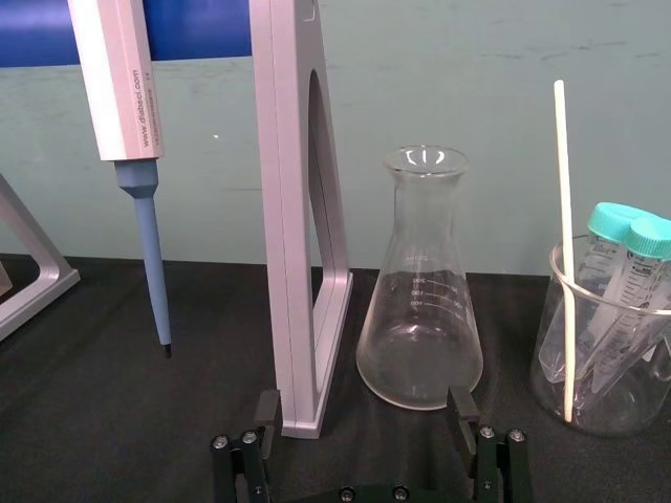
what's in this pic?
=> A gripper faces a dark benchtop with a pipette hanging from a stand, an empty conical flask, and a clear beaker holding capped tubes and a thin pale stick.
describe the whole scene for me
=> It's a lab bench with a black surface against a plain pale grey-green backdrop. A white and blue pipette hangs from a stand on the left, a clear glass conical flask stands in the middle, and on the right a clear beaker holds teal-capped tubes and a pale stick. The two dark jaws of a gripper show at the bottom edge, open with nothing held between them.
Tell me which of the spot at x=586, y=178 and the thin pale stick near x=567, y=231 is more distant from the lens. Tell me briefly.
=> The spot at x=586, y=178, it's more distant.
